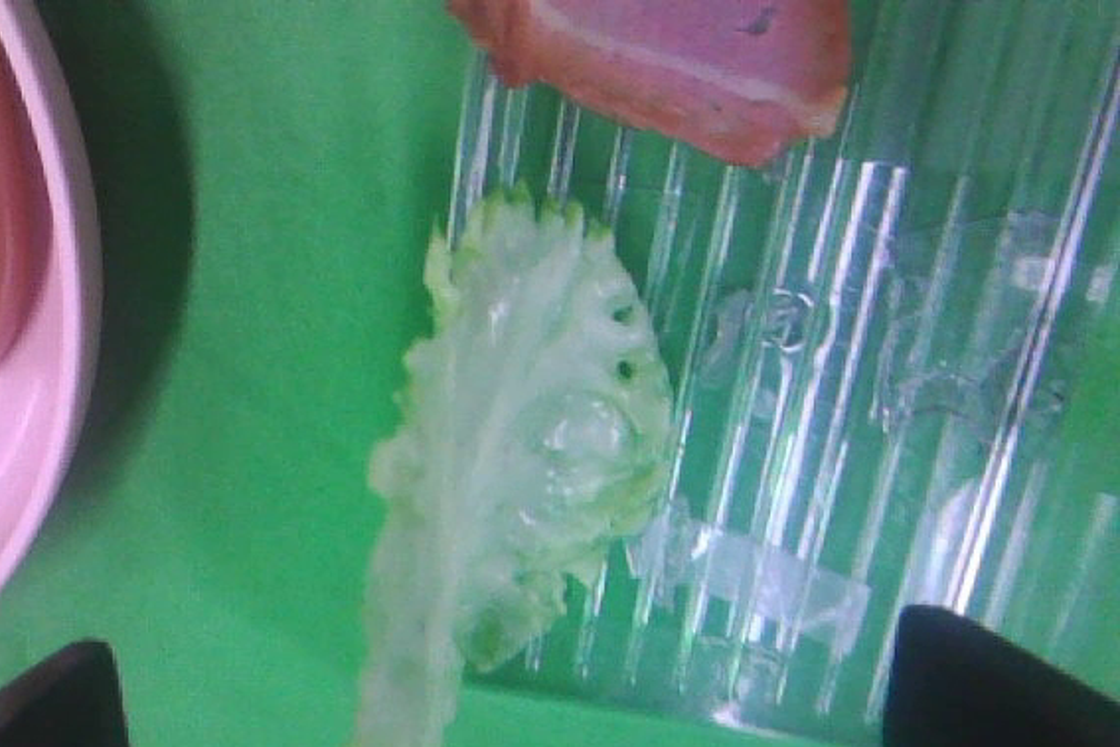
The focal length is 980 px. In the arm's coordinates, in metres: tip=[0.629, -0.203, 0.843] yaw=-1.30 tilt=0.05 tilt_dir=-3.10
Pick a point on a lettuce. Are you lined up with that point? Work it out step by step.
Lettuce: at (524, 459)
Going straight down, the gripper lands at: (485, 462)
Error right in the picture ≈ 0.008 m
Error up in the picture ≈ -0.005 m
Picture right, in the arm's axes = (cos(yaw), sin(yaw)) = (cos(-1.30), sin(-1.30)) = (0.267, -0.964)
Picture up, in the arm's axes = (-sin(yaw), cos(yaw)) = (0.964, 0.267)
Move = error right * picture right + error up * picture up = 0.008 * (0.267, -0.964) + (-0.005) * (0.964, 0.267) = (-0.003, -0.009) m
New position = tip + move = (0.629, -0.203) + (-0.003, -0.009) = (0.626, -0.212) m
Distance to move = sqrt((-0.003)^2 + (-0.009)^2) = 0.009 m
Lined up (within 0.02 m)? 0.009 < 0.02, so yes
